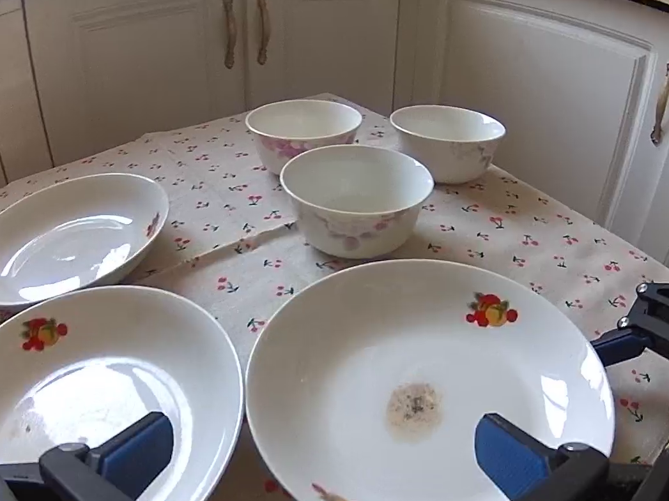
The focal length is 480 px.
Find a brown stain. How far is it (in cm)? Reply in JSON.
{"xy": [413, 407], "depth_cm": 23.7}
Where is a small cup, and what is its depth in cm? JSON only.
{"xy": [463, 148], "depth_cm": 38.3}
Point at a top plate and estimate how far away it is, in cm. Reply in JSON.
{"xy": [83, 231], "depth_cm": 37.8}
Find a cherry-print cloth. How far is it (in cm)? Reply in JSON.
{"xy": [232, 249], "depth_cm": 34.3}
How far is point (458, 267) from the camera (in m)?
0.28
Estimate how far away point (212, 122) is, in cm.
56.2
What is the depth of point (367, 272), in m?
0.28
